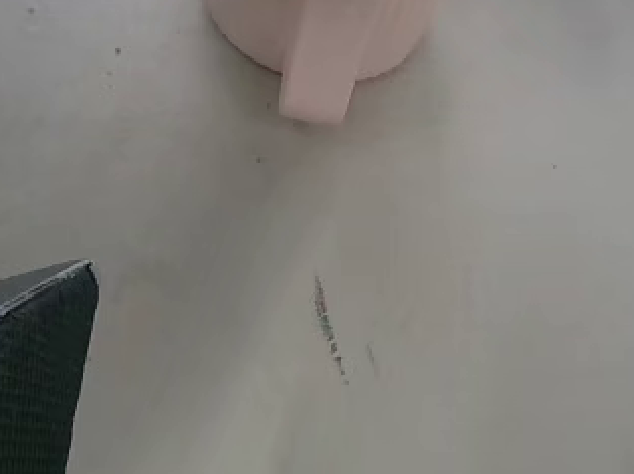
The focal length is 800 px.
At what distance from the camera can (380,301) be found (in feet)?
0.612

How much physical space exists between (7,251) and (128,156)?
3.8cm

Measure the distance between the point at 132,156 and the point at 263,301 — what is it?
1.99 inches

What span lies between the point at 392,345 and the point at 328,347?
1.5 cm

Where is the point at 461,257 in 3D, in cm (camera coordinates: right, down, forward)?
(3.5, 0.5, 19.6)

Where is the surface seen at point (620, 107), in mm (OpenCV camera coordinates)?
(89, -38, 232)

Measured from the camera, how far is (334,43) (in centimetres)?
17.8

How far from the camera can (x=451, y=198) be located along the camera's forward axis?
0.205m

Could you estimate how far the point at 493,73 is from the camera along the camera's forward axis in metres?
0.230

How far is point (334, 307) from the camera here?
0.603 feet

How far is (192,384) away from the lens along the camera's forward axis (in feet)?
0.555

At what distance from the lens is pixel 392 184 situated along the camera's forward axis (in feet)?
0.670

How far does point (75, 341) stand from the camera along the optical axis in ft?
0.303

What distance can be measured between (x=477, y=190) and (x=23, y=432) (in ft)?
0.496

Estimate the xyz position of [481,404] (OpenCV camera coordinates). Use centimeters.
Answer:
(3.6, 3.6, 17.7)

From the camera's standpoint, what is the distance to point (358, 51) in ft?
0.595

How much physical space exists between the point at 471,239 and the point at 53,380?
0.132m

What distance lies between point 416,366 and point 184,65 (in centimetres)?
10.1
